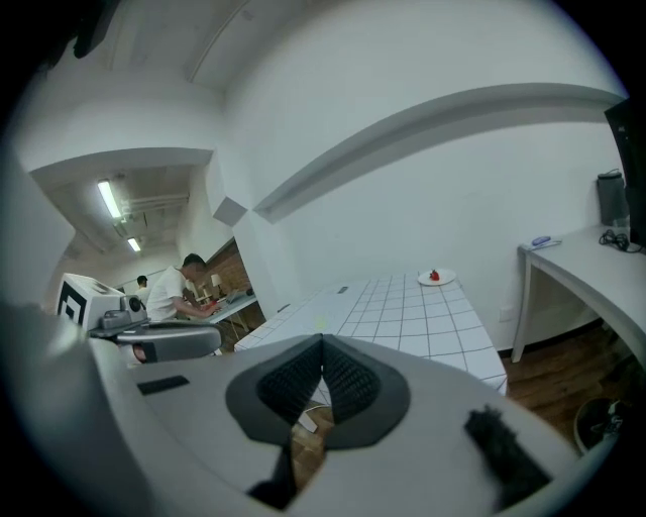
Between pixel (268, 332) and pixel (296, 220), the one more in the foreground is pixel (268, 332).
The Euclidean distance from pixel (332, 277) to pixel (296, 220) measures 49.9 cm.
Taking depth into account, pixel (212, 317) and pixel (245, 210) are 100.2 cm apart.
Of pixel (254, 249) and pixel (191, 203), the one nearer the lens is pixel (254, 249).
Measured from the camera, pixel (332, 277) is 106.6 cm away.
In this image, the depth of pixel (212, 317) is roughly 114.8 cm.
